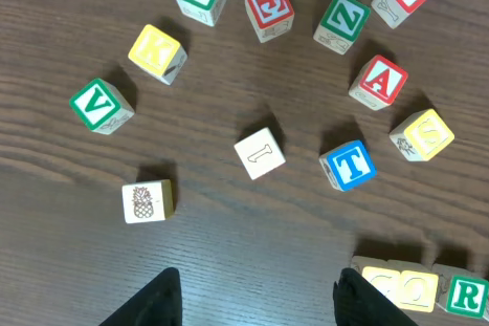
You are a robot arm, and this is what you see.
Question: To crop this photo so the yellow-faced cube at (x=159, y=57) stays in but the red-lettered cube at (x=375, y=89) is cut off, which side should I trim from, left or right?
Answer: Right.

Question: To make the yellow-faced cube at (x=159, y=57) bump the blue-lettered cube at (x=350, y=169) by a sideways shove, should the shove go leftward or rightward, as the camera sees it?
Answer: Rightward.

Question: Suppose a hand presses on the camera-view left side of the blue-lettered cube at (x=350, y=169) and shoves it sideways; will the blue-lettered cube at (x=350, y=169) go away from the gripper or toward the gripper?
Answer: Away from the gripper.

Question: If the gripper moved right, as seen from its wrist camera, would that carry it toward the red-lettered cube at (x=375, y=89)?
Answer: Yes.

